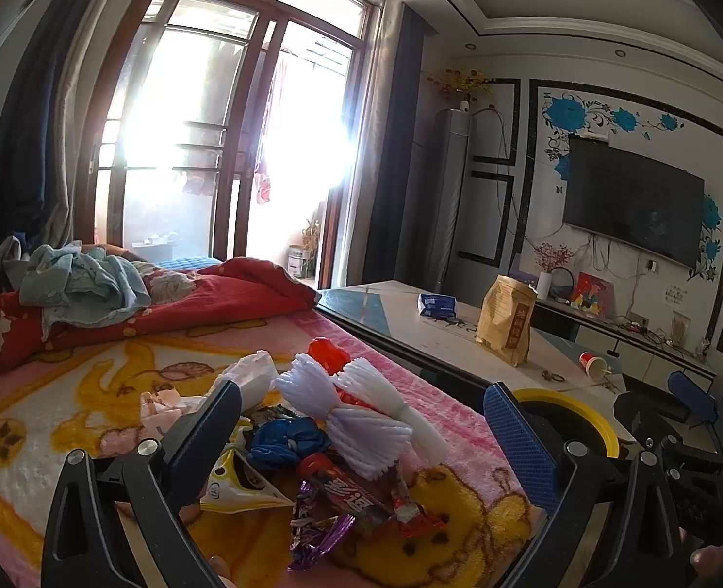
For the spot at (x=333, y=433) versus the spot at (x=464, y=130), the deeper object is the spot at (x=464, y=130).
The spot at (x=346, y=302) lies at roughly 123cm from the camera.
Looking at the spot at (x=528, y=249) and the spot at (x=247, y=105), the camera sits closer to the spot at (x=247, y=105).
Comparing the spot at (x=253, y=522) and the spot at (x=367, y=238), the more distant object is the spot at (x=367, y=238).
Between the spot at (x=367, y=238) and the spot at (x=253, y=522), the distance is 200cm.
